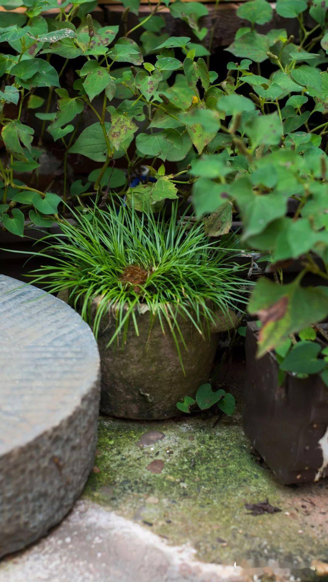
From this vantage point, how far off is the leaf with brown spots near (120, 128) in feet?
approx. 4.5 ft
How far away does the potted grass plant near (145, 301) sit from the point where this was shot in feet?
approx. 4.3 ft
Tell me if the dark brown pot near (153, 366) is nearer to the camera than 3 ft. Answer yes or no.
no
